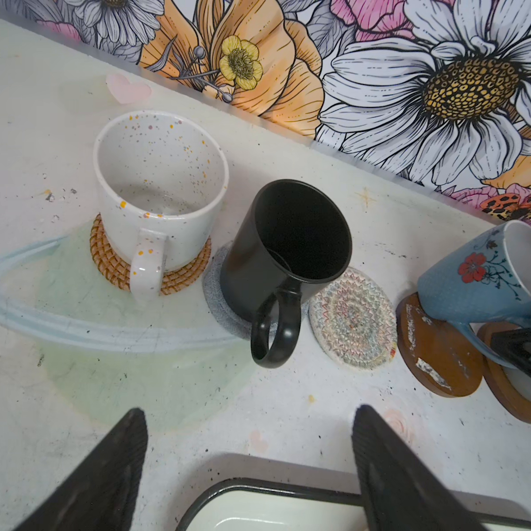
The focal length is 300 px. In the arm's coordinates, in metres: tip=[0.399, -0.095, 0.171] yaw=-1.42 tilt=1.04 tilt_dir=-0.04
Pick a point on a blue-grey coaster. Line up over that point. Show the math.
Blue-grey coaster: pixel (228, 316)
Going straight down, the gripper lands at: (182, 441)
Gap right in the picture ≈ 0.030 m
Gap up in the picture ≈ 0.092 m
Picture right, in the arm's axes = (cos(yaw), sin(yaw)) = (cos(-1.42), sin(-1.42)) = (0.150, -0.989)
Picture up, in the arm's axes = (-sin(yaw), cos(yaw)) = (0.989, 0.150)
Move = gap right · picture right + gap up · picture up = 0.030 · (0.150, -0.989) + 0.092 · (0.989, 0.150) = (0.095, -0.016) m
New position = tip + move = (0.399, -0.095) + (0.095, -0.016) = (0.494, -0.111) m
Length of the move = √(0.095² + (-0.016)²) = 0.096 m
Already lined up (within 0.02 m)? 0.096 ≥ 0.02, so no
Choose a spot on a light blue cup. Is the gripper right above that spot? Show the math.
Light blue cup: pixel (491, 281)
Going straight down, the gripper lands at: (182, 441)
Gap right in the picture ≈ 0.244 m
Gap up in the picture ≈ 0.112 m
Picture right, in the arm's axes = (cos(yaw), sin(yaw)) = (cos(-1.42), sin(-1.42)) = (0.150, -0.989)
Picture up, in the arm's axes = (-sin(yaw), cos(yaw)) = (0.989, 0.150)
Move = gap right · picture right + gap up · picture up = 0.244 · (0.150, -0.989) + 0.112 · (0.989, 0.150) = (0.147, -0.225) m
New position = tip + move = (0.399, -0.095) + (0.147, -0.225) = (0.546, -0.320) m
Length of the move = √(0.147² + (-0.225)²) = 0.269 m
Lined up (within 0.02 m)? 0.269 ≥ 0.02, so no
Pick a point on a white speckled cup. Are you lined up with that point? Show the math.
White speckled cup: pixel (159, 184)
Going straight down, the gripper lands at: (182, 441)
Gap right in the picture ≈ -0.049 m
Gap up in the picture ≈ 0.192 m
Picture right, in the arm's axes = (cos(yaw), sin(yaw)) = (cos(-1.42), sin(-1.42)) = (0.150, -0.989)
Picture up, in the arm's axes = (-sin(yaw), cos(yaw)) = (0.989, 0.150)
Move = gap right · picture right + gap up · picture up = -0.049 · (0.150, -0.989) + 0.192 · (0.989, 0.150) = (0.183, 0.077) m
New position = tip + move = (0.399, -0.095) + (0.183, 0.077) = (0.582, -0.018) m
Length of the move = √(0.183² + 0.077²) = 0.199 m
Lined up (within 0.02 m)? 0.199 ≥ 0.02, so no
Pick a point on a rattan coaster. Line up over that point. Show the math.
Rattan coaster: pixel (178, 281)
Going straight down, the gripper lands at: (182, 441)
Gap right in the picture ≈ -0.019 m
Gap up in the picture ≈ 0.116 m
Picture right, in the arm's axes = (cos(yaw), sin(yaw)) = (cos(-1.42), sin(-1.42)) = (0.150, -0.989)
Picture up, in the arm's axes = (-sin(yaw), cos(yaw)) = (0.989, 0.150)
Move = gap right · picture right + gap up · picture up = -0.019 · (0.150, -0.989) + 0.116 · (0.989, 0.150) = (0.112, 0.036) m
New position = tip + move = (0.399, -0.095) + (0.112, 0.036) = (0.511, -0.059) m
Length of the move = √(0.112² + 0.036²) = 0.118 m
Already lined up (within 0.02 m)? 0.118 ≥ 0.02, so no
